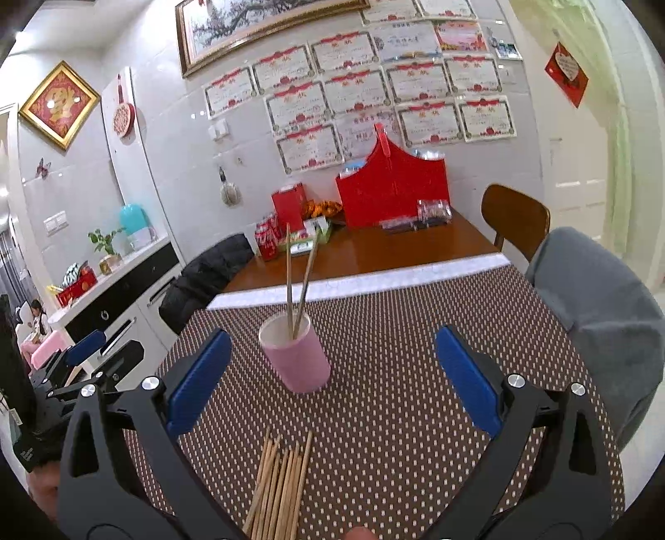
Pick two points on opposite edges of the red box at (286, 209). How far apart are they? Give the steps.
Physical size ≈ 12.0 cm
Edges: (276, 212), (304, 205)
Apparent size = sqrt((304 - 276)^2 + (212 - 205)^2) = 29 px
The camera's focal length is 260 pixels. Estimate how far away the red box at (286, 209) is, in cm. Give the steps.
Distance = focal length * physical size / apparent size = 260 * 12.0 / 29 = 107.6 cm
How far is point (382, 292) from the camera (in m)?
0.554
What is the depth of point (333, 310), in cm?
54.3
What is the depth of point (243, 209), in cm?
122.2
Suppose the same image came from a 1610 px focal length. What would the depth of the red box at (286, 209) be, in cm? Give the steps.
Distance = focal length * physical size / apparent size = 1610 * 12.0 / 29 = 666.2 cm
